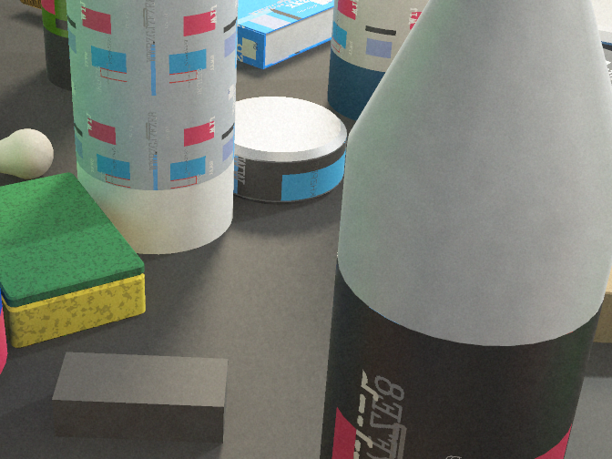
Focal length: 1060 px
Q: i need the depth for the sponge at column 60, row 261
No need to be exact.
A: 507 millimetres
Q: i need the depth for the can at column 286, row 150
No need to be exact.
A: 610 millimetres
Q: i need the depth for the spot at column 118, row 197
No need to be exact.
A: 558 millimetres
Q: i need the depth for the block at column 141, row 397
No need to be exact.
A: 442 millimetres
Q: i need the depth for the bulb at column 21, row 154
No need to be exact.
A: 617 millimetres
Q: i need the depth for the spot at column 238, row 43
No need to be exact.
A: 804 millimetres
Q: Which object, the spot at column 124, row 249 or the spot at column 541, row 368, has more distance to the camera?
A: The spot at column 124, row 249
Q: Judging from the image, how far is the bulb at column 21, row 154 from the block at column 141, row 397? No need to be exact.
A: 231 millimetres
